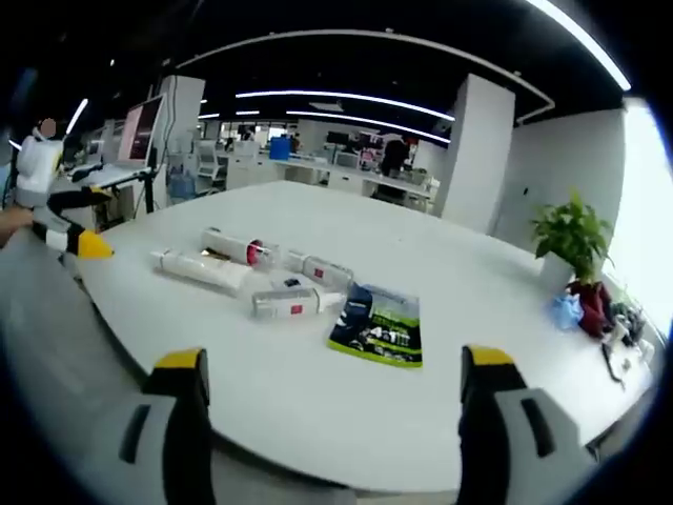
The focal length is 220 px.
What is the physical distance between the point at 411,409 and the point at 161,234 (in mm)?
569

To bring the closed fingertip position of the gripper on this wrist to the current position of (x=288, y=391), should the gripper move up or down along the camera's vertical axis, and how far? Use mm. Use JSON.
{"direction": "down", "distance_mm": 78}

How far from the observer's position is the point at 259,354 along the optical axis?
21.1 centimetres

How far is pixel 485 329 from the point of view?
0.297m

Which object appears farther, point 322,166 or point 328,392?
point 322,166

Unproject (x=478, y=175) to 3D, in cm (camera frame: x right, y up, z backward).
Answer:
(175.9, 92.8, -215.0)

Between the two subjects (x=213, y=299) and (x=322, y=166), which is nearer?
(x=213, y=299)

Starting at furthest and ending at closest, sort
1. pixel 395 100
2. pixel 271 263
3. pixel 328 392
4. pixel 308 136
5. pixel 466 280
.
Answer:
pixel 308 136 > pixel 395 100 > pixel 466 280 > pixel 271 263 > pixel 328 392

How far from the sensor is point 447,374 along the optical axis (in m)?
0.214

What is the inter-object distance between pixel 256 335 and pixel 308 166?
8.852 feet

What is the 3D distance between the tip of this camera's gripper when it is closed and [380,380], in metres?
0.119

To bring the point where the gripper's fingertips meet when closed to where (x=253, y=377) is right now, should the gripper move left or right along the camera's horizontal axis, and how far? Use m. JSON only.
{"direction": "left", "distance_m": 0.091}

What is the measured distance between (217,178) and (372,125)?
3999 mm

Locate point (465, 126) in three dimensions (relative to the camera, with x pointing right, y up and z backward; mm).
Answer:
(1553, 1478, -1970)

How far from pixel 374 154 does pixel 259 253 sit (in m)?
4.847

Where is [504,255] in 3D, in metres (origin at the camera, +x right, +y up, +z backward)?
(0.731, -0.015, -0.745)

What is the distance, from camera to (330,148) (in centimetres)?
500.7

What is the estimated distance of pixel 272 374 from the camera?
0.630ft

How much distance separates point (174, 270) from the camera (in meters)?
0.285

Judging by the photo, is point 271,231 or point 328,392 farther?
point 271,231

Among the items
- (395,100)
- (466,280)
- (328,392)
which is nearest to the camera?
(328,392)

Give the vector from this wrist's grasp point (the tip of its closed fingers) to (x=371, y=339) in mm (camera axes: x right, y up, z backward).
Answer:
(35, -53, -127)

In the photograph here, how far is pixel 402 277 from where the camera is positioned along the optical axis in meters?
0.423

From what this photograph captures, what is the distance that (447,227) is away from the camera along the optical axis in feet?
2.987

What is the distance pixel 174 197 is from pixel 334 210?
3.447 m

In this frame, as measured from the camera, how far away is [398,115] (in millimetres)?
4632

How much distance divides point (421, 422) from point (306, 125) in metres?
6.146
